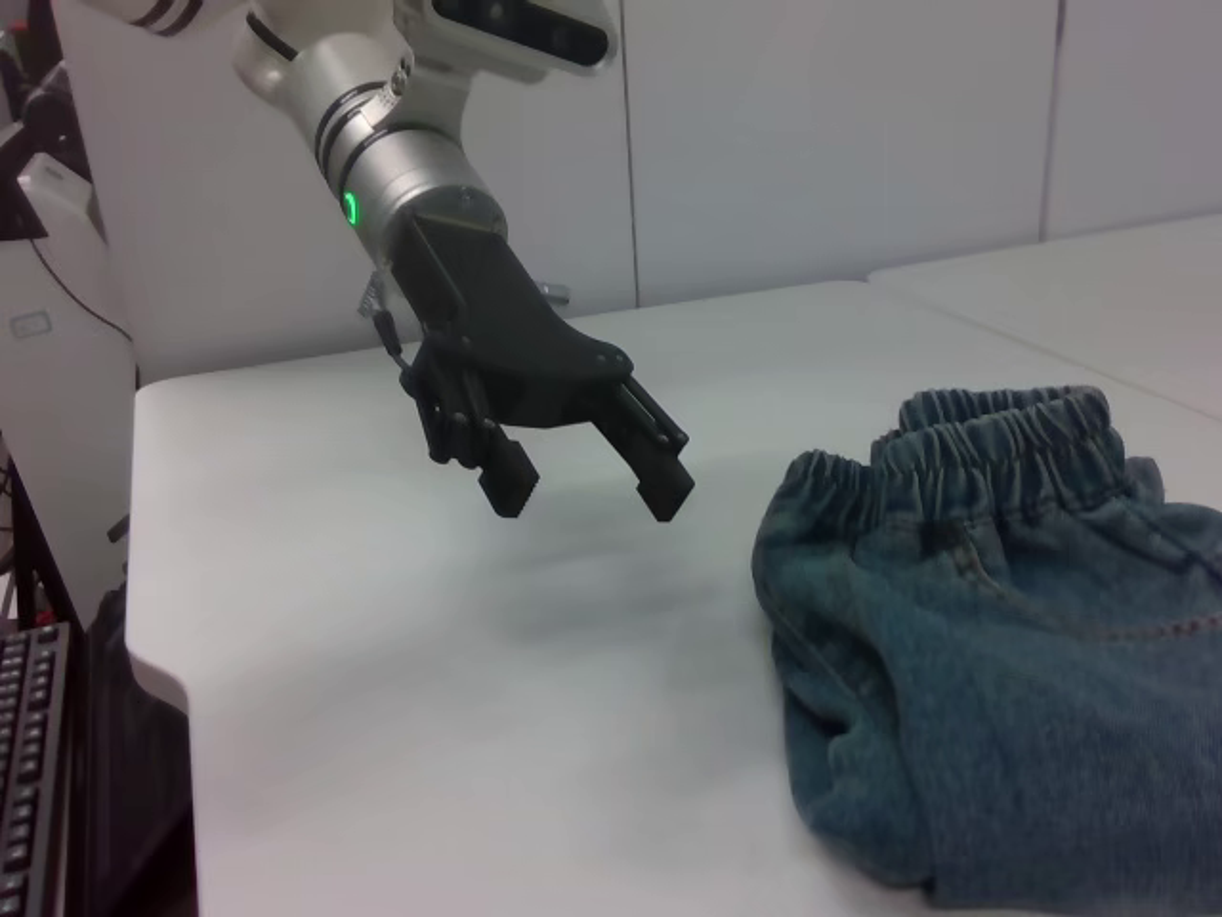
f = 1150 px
Question: For my lab report, what is the width of the waistband, in centimeters? No need to be exact.
Answer: 5

Question: How much does the waistband measure along its longest side, in centimeters? No need to be exact.
Answer: 13

Question: Roughly how far is the waistband located at [969, 457] from the keyboard located at [35, 654] in the actual scene, in centimeters? No need to be exact.
Answer: 73

